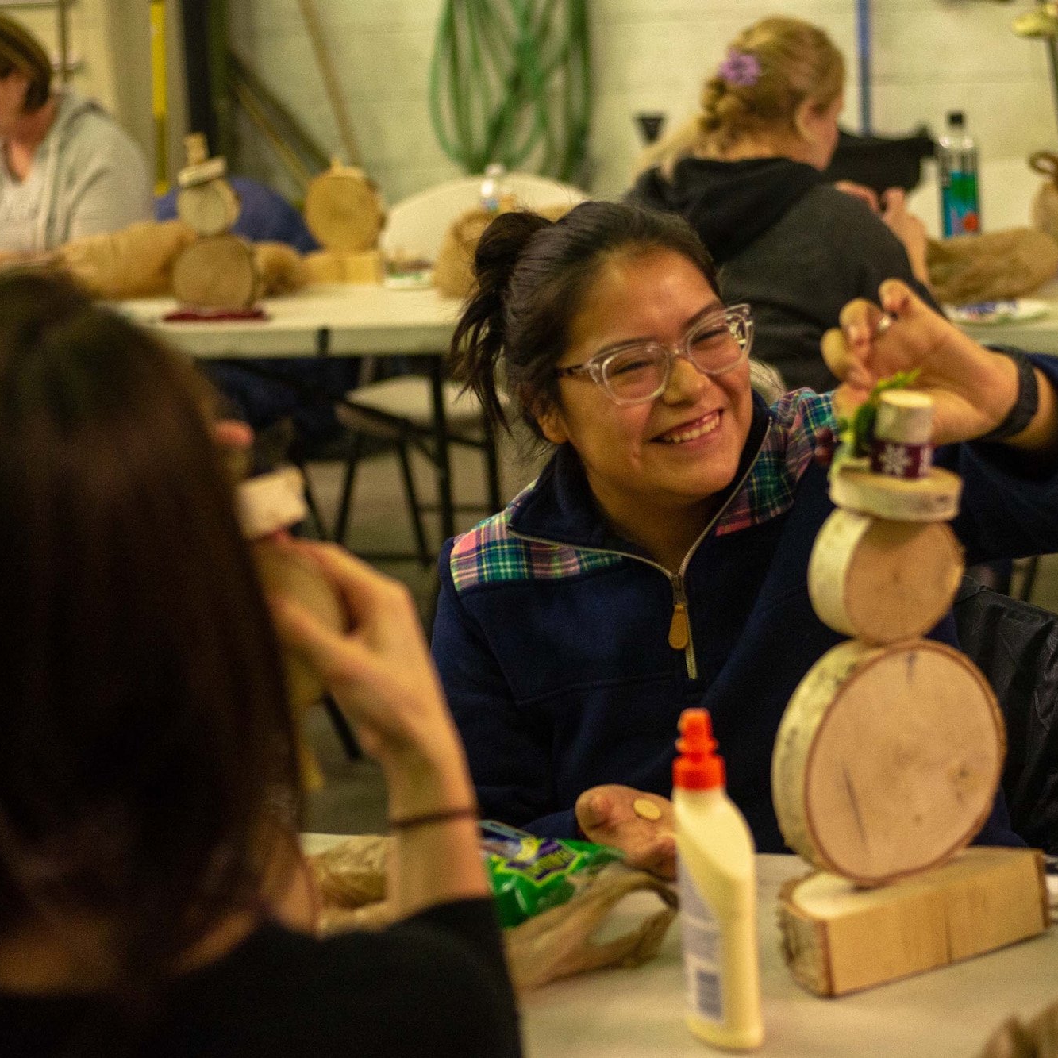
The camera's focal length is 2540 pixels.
[INFO] depth at the wooden disc craft piece at (886,758): 1.43 m
[INFO] the stacked wood slice at (891,737) range from camera: 1.43 m
[INFO] pixel (224,727) distance from viewpoint: 1.15 m
[INFO] straight-line distance the stacked wood slice at (891,737) to the white glue bottle at (713,896): 0.14 m
